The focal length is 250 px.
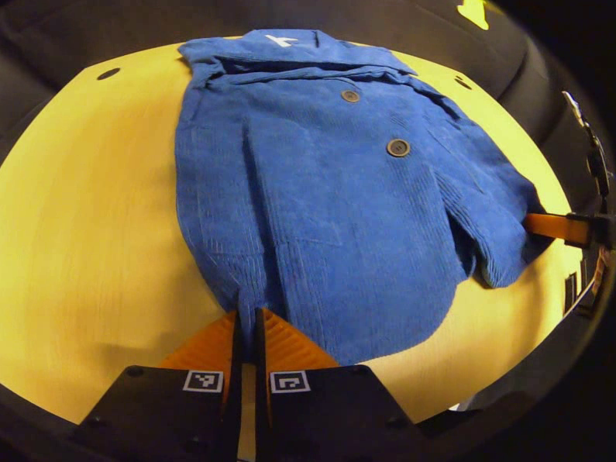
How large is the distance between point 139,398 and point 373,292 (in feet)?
0.471

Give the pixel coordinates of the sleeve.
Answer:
(488, 231)

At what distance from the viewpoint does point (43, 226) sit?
14.2cm

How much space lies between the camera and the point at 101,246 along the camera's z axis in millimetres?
149

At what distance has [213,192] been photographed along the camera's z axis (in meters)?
0.172

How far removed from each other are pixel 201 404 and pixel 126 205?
189mm

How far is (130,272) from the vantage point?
0.145m

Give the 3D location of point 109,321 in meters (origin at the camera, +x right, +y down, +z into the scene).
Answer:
(-0.139, 0.078, 0.125)

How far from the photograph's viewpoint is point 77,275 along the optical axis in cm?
13.3

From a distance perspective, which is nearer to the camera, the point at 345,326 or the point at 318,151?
the point at 345,326

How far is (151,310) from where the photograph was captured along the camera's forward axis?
0.137m

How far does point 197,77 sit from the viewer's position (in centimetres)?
23.4

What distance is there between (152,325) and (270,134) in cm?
20.0

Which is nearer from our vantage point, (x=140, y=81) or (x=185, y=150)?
(x=185, y=150)

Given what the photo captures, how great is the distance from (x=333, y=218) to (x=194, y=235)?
0.322ft

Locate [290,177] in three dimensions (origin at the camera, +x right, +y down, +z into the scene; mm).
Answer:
(-12, -46, 181)

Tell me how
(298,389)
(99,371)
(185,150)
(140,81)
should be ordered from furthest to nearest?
(140,81), (185,150), (99,371), (298,389)

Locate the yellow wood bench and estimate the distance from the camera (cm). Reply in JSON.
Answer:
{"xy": [77, 239], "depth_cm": 14.7}

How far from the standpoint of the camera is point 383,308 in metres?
0.152
